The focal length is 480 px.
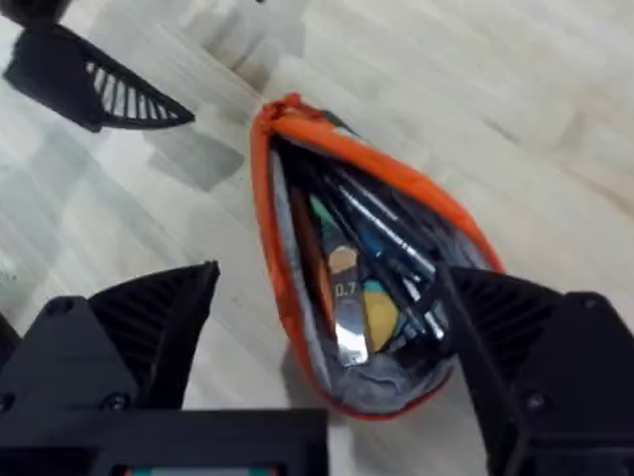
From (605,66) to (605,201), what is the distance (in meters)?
0.103

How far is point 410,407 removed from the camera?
0.287m

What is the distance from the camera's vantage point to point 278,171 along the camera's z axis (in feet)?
0.987

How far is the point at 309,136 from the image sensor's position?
28.7 centimetres

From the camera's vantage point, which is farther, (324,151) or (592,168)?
(592,168)

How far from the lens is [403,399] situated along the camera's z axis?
283 millimetres

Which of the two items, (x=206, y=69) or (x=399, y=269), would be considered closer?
(x=399, y=269)

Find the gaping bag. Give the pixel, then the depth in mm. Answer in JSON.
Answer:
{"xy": [288, 226], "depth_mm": 300}

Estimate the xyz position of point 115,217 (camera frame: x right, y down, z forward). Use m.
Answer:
(-0.172, -0.018, 0.414)

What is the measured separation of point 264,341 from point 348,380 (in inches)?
3.95

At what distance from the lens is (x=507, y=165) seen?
352mm

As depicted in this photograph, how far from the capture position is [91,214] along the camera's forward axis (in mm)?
419

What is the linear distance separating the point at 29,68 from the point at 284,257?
17.4cm

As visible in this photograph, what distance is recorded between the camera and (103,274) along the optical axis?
1.334 feet

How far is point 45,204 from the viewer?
1.417 ft

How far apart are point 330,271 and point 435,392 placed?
10.2cm

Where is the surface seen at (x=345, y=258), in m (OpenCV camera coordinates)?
(0.020, 0.014, 0.335)

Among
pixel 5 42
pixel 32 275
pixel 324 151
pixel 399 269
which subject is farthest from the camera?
pixel 5 42
